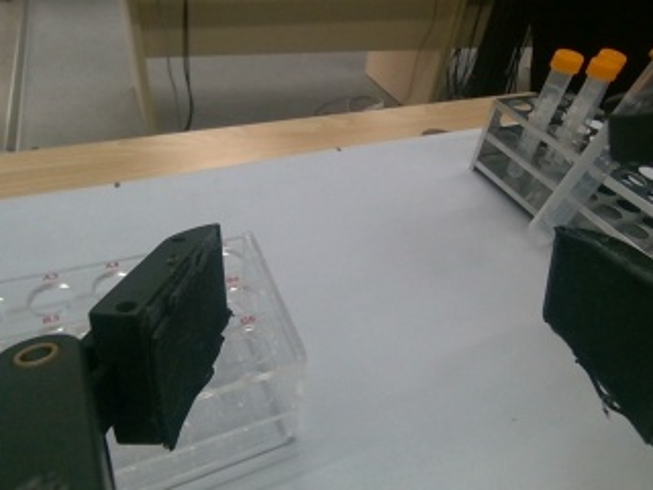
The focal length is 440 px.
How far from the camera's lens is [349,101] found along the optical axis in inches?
83.71

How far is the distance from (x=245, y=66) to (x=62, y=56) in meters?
0.87

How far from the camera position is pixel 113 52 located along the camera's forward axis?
7.403 ft

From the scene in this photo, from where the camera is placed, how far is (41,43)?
2.24 m

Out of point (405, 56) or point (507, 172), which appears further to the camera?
point (405, 56)

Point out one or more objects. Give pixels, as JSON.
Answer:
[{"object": "held tube", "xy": [586, 174]}]

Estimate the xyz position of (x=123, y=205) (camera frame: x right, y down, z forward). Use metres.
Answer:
(-0.153, -0.030, 0.339)

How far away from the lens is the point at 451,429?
0.23 metres

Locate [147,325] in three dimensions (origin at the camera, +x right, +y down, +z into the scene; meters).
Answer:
(-0.027, 0.012, 0.067)

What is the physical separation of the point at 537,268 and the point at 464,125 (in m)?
0.27

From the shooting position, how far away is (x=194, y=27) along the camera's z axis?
1.37 m

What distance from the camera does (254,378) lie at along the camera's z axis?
170 mm

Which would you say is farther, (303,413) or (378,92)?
(378,92)

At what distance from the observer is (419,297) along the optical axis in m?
0.30

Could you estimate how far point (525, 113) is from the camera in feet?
1.23

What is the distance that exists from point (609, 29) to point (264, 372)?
135.4 cm

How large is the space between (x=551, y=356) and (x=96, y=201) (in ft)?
1.11
